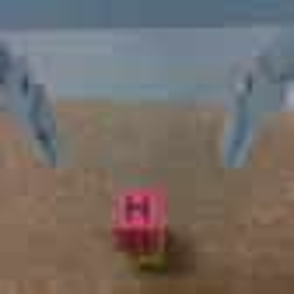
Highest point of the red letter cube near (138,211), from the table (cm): 6.9
